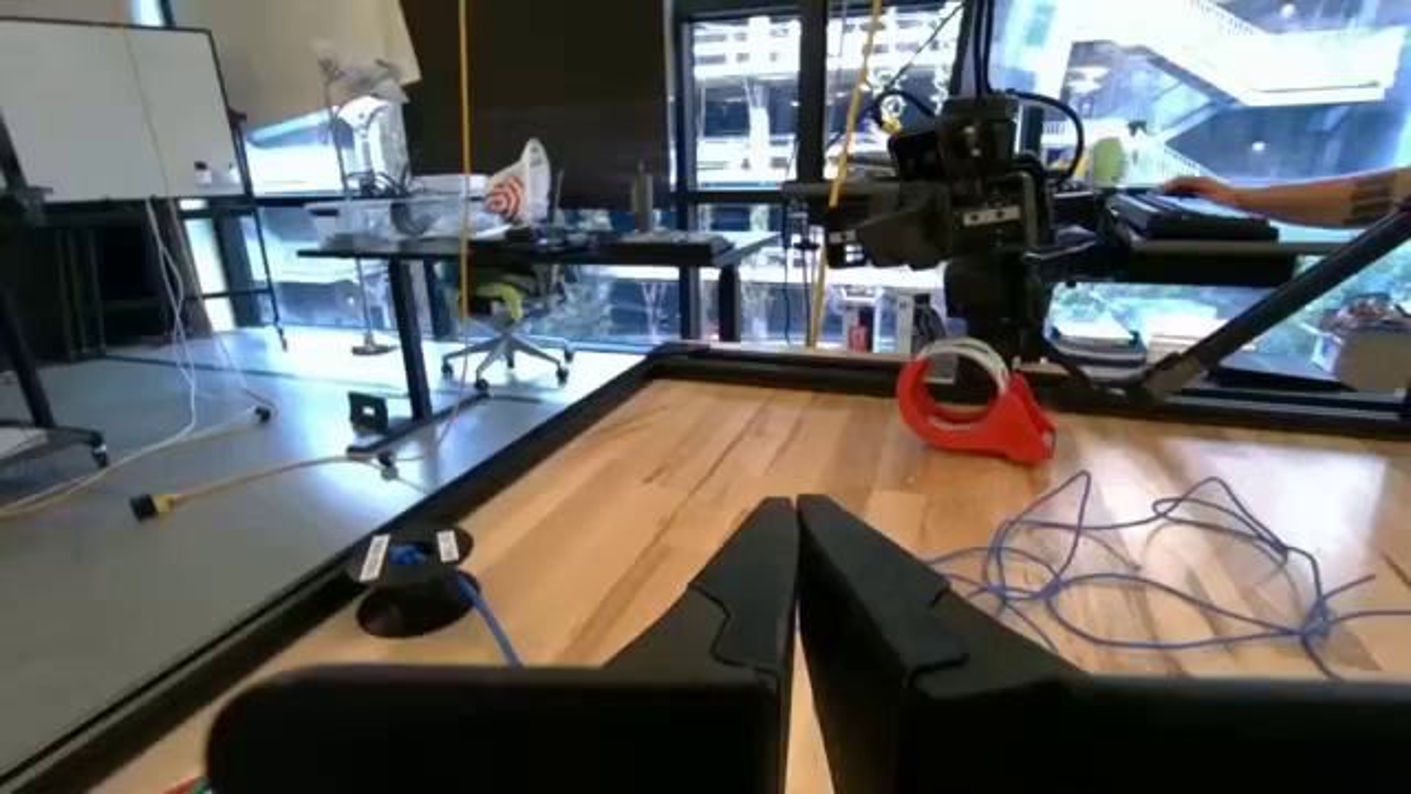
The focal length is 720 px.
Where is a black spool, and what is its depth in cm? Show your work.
Location: (413, 605)
Opposite edges: (403, 531), (425, 632)
Size in pixels = √((425 - 403)² + (632 - 531)²) = 103 px
Real size ≈ 5.8 cm
Distance = focal length × real size / size in pixels = 720 × 5.8 / 103 = 40.5 cm
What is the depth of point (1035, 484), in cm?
48.2
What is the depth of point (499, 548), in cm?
43.0
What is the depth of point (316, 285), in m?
3.78
